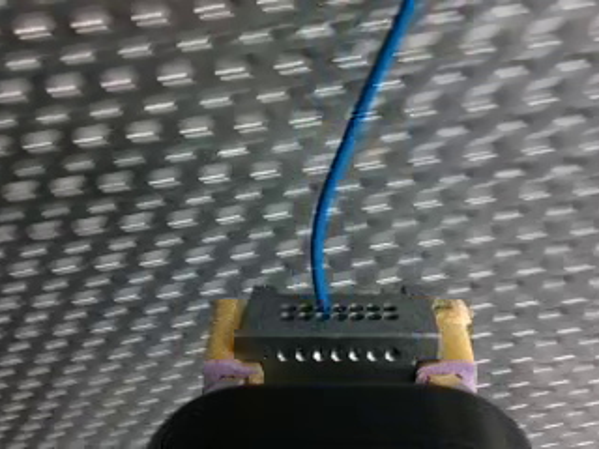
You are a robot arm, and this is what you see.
Guess how far the spot at pixel (x=115, y=262) is from the lens. In cm, please. Number only. -> 25.0
Guess how far the spot at pixel (x=219, y=92) is from the lens. In cm, please. Number only. -> 19.6
Guess how far the spot at pixel (x=51, y=421) is from the lens. In cm, please. Number only. -> 33.4
Guess how far the spot at pixel (x=160, y=266) is from the lens. In cm, please. Number only. -> 25.0
Guess how far the spot at pixel (x=528, y=32) is from the lens. In cm, please. Number only. -> 17.5
Guess how far the spot at pixel (x=137, y=429) is from the lens. In cm, please. Number only. -> 33.3
How far into the scene is the spot at pixel (x=118, y=88), counting from the camera in cm? Number only. -> 19.8
